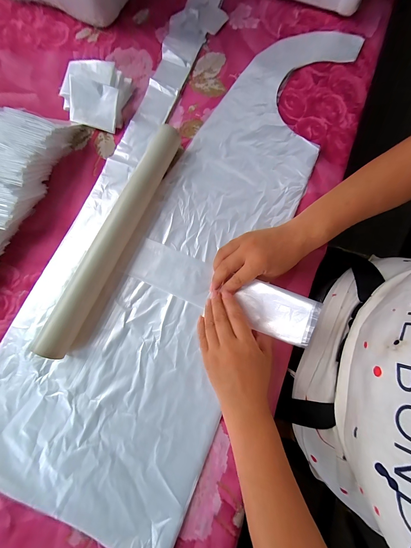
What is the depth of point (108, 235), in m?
0.294
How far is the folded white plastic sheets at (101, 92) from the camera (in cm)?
37.0
